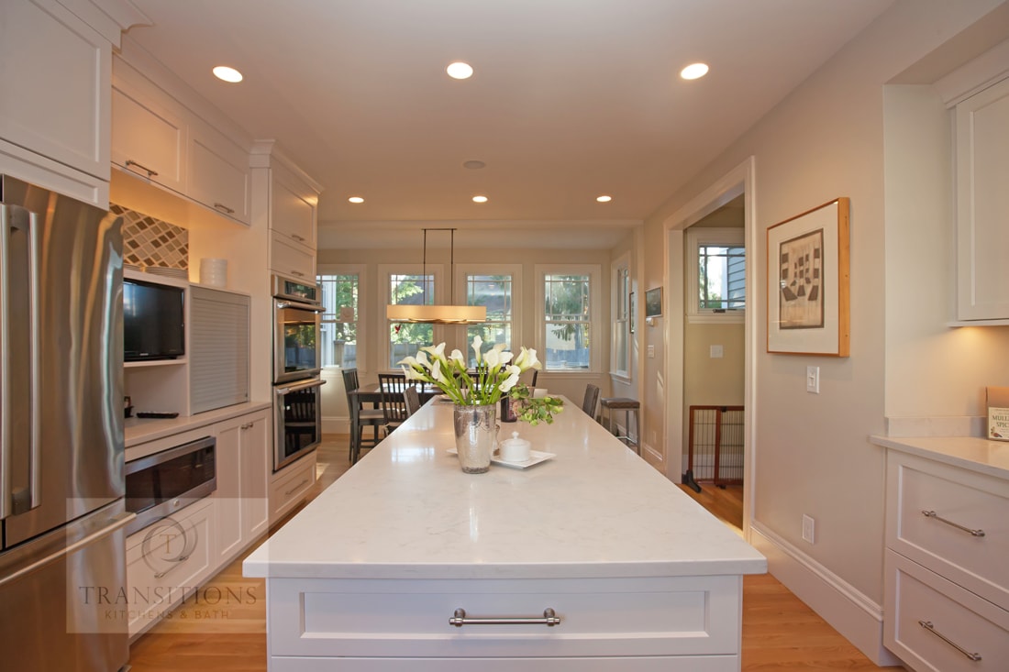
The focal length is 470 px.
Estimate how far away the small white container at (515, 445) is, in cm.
152.3
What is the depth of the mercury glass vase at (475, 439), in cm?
143.3
